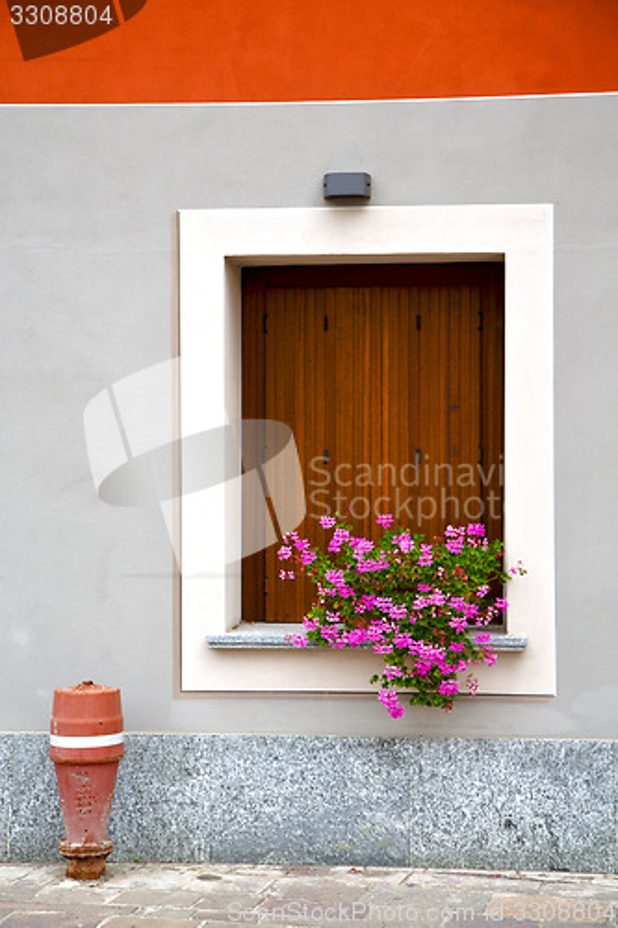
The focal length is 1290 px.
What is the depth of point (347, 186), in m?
6.504
